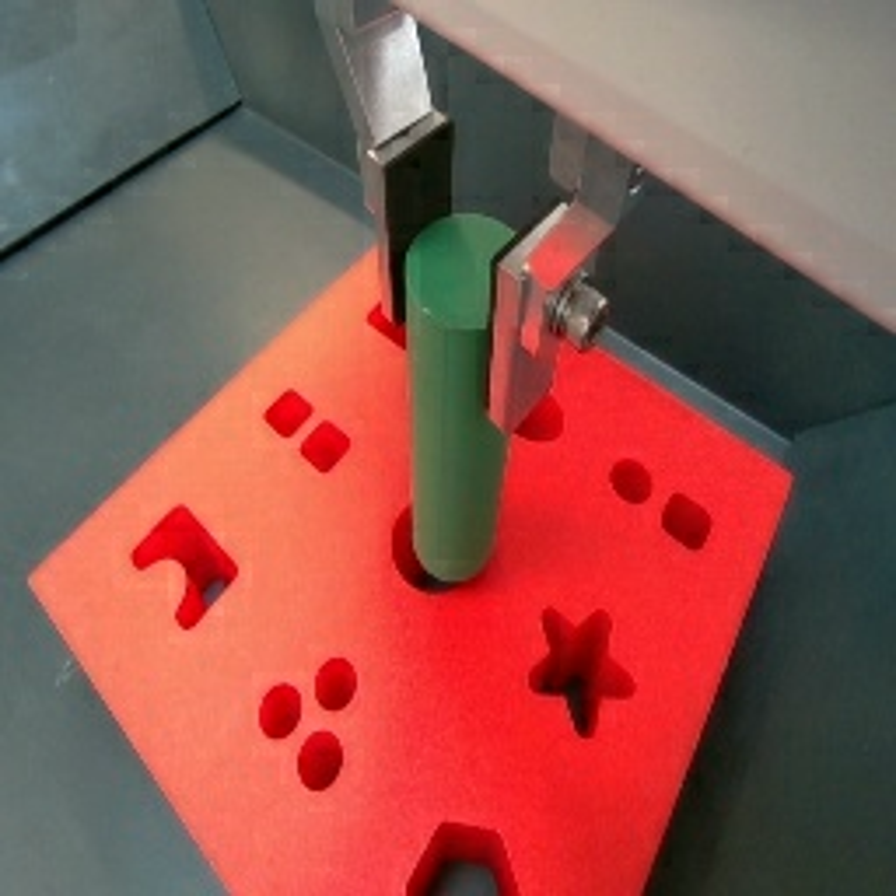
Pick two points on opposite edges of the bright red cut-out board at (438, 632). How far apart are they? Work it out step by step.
Actual span ≈ 24.2 cm
Edges: (113, 494), (696, 742)
Span in the image = √((696 - 113)² + (742 - 494)²) = 634 px
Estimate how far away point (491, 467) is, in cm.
16.8
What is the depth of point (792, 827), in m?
0.175
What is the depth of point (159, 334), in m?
0.358
